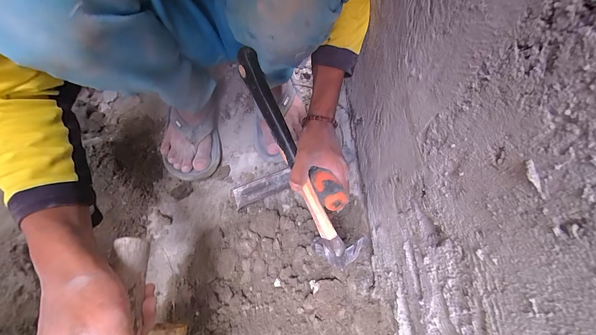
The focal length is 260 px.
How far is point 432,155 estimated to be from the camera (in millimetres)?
214

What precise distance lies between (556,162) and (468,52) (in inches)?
3.46

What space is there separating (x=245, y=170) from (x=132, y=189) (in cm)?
22.1

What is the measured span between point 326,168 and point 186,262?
0.32 meters

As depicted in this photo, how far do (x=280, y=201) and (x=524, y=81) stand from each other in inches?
16.98

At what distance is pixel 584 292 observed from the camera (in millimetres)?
103

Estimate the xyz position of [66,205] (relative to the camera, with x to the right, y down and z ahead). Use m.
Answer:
(-0.225, 0.037, 0.251)

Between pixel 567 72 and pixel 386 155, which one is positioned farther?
pixel 386 155

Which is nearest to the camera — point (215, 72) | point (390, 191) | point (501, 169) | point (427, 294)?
point (501, 169)

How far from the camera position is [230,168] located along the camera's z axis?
0.55 m

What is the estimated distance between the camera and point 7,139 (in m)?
0.26

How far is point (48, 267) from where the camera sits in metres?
0.21

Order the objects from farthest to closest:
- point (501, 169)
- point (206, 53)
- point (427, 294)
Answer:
point (206, 53) → point (427, 294) → point (501, 169)

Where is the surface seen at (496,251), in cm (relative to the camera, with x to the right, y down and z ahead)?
(11.4, 4.8, 14.8)

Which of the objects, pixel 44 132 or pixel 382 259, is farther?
pixel 382 259

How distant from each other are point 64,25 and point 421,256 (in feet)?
1.16

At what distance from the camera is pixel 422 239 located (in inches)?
9.44

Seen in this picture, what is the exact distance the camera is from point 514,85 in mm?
132

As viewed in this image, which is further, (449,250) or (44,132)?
(44,132)

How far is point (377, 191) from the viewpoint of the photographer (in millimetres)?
374

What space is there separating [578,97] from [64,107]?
1.490ft

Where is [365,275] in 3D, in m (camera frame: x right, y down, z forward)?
(0.111, 0.177, 0.424)

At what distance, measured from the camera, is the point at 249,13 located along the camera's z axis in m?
0.22
